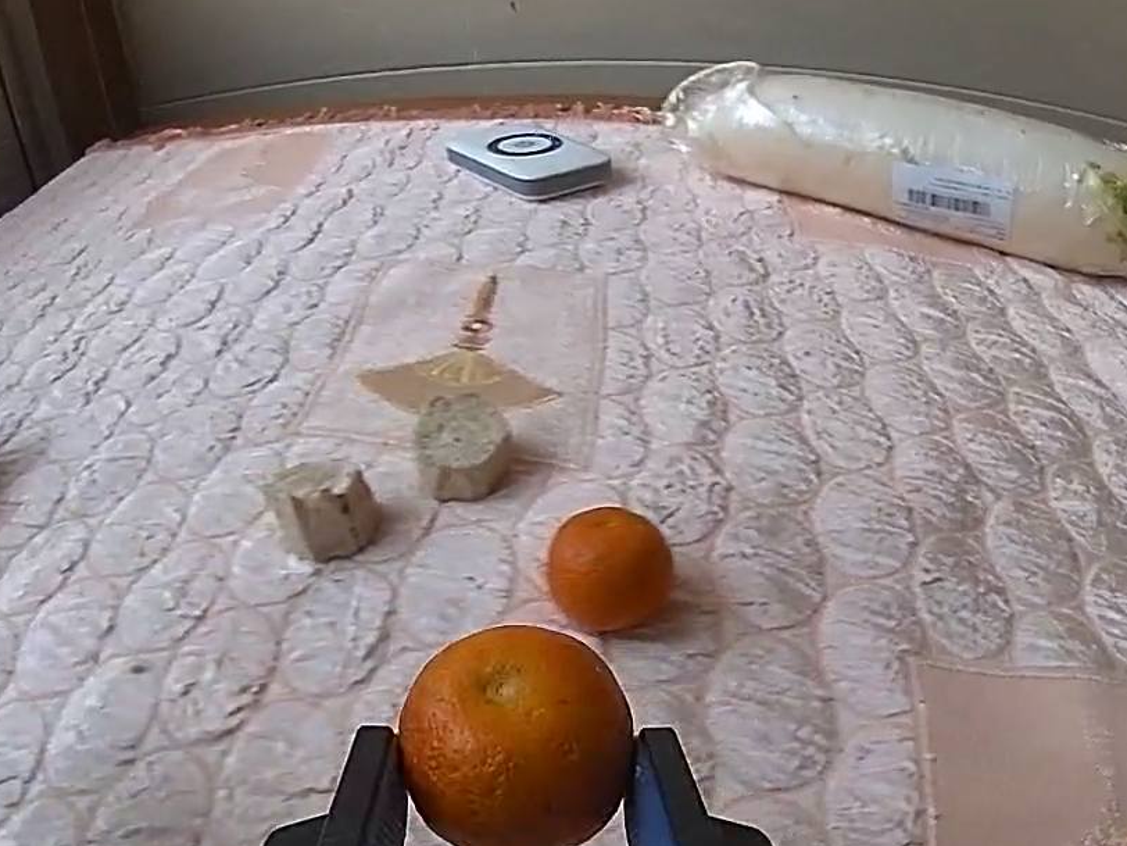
the small orange fruit at (612, 570) width, estimated: 31 millimeters
